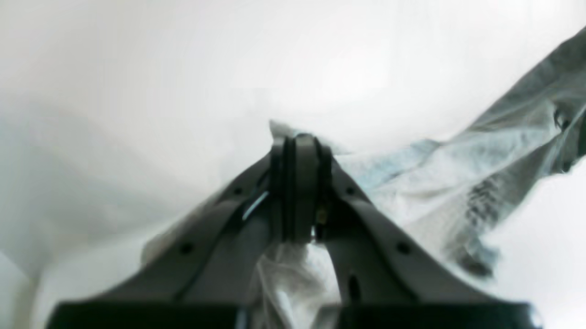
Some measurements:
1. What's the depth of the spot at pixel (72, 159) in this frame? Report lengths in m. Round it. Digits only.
0.47
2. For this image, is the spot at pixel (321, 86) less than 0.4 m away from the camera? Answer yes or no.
No.
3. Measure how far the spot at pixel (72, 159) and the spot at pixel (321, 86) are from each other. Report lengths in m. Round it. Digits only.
0.51
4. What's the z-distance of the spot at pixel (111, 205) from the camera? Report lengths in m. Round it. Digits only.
0.54
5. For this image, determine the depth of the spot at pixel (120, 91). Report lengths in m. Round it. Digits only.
0.44
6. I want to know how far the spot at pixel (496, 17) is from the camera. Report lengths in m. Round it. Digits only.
0.52
